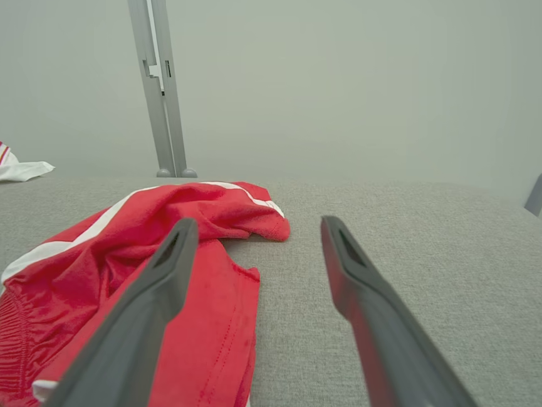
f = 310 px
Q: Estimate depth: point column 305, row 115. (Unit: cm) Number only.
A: 74.6
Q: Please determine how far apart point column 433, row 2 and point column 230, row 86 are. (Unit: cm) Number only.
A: 44.9
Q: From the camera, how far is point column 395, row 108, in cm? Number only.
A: 74.3
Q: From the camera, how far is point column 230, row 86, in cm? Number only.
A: 70.6
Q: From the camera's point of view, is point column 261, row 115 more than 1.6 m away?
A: No.
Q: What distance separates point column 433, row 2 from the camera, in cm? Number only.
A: 63.7
